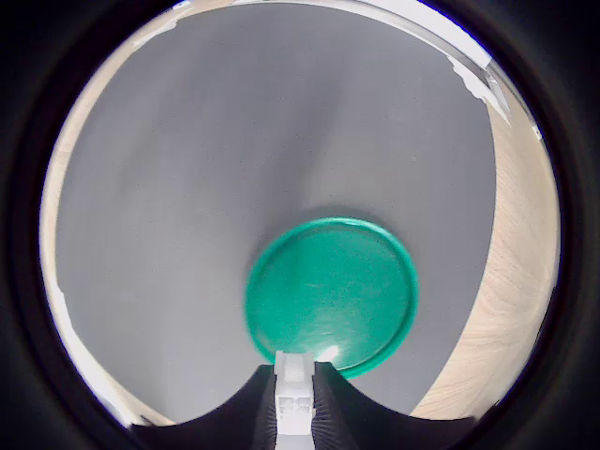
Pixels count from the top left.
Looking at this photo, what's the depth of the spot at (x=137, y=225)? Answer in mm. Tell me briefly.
The estimated depth of the spot at (x=137, y=225) from the camera is 121 millimeters.
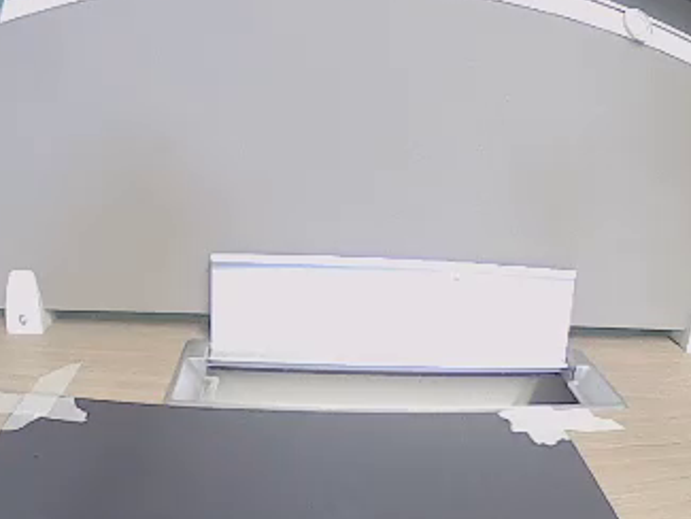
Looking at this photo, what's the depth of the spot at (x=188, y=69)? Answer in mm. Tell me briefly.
The estimated depth of the spot at (x=188, y=69) from the camera is 439 millimeters.
